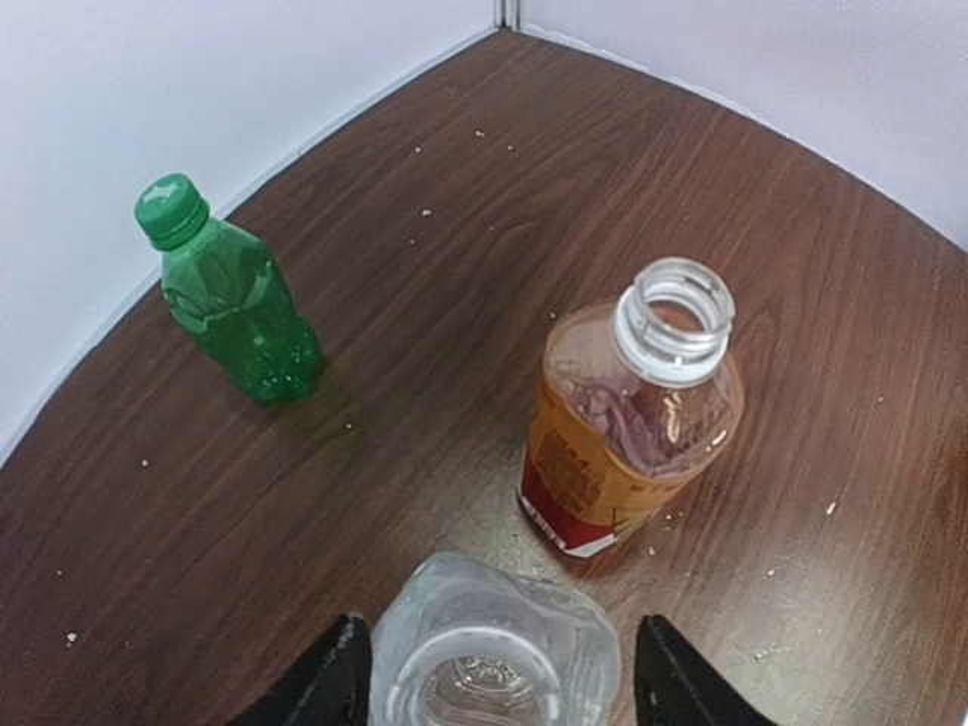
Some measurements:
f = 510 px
Query: If y increases upward from the bottom of the image, is the y of the green cap at 170,210 minus the y of the bottle at 640,392 positive or negative?
Result: Positive
Query: To shift a digital zoom from framing the green cap at 170,210 to framing the bottle at 640,392, which horizontal direction must the view pan in the image, left or right?
Result: Right
Query: Would moving the bottle at 640,392 leftward in the camera view bring it horizontally closer to the green cap at 170,210?
Result: Yes
Query: If the picture were flipped upside down, would the bottle at 640,392 be below the green cap at 170,210?
Result: No
